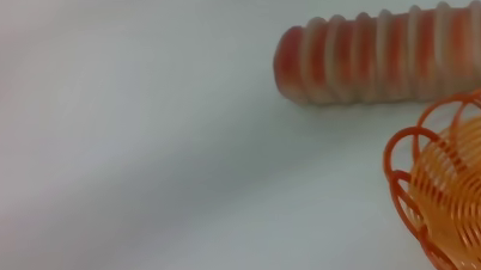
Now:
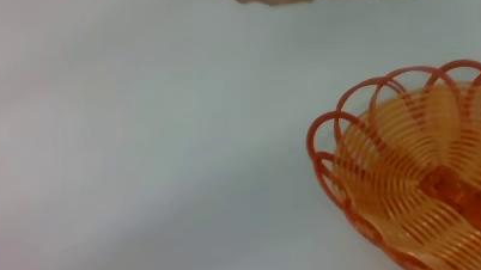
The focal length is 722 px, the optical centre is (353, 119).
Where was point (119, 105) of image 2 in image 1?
[185, 91]
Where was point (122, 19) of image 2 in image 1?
[194, 0]
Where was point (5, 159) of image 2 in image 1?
[67, 136]
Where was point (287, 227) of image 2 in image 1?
[352, 243]
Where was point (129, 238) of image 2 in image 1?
[187, 235]
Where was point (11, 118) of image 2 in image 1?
[76, 94]
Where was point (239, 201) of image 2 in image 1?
[303, 208]
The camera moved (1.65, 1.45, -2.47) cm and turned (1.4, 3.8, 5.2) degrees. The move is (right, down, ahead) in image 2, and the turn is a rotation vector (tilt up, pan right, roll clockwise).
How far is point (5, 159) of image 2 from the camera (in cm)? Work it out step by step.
In image 1: (67, 136)
Lens distortion: small
With the camera's turn undone = (67, 136) rotated by (-1.4, -3.8, -5.2) degrees = (13, 183)
Shift in y = 183 - 159 = 24 px
Pixels from centre = 183 - 119 = 64 px
Depth = (focal length * move down - pixels from centre * move ahead) / shift = (722 * 1.45 - 64 * (-2.47)) / 24 = (1046.9 - (-158.08)) / 24 = 1204.98 / 24 = 50.2 cm
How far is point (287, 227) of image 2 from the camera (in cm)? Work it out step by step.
In image 1: (352, 243)
Lens distortion: small
With the camera's turn undone = (352, 243) rotated by (-1.4, -3.8, -5.2) degrees = (316, 263)
Shift in y = 263 - 227 = 36 px
Pixels from centre = 263 - 119 = 144 px
Depth = (focal length * move down - pixels from centre * move ahead) / shift = (722 * 1.45 - 144 * (-2.47)) / 36 = (1046.9 - (-355.68)) / 36 = 1402.58 / 36 = 39.0 cm
